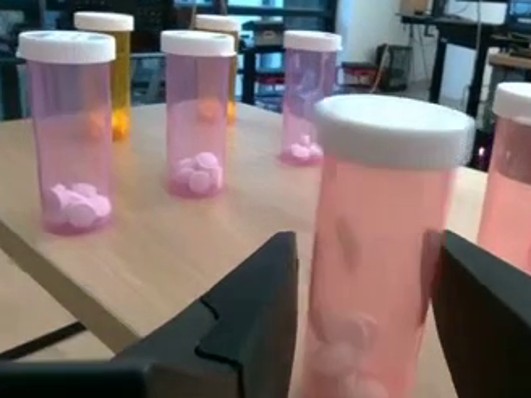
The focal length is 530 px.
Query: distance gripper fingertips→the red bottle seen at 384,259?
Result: Approximately 2.2 centimetres.
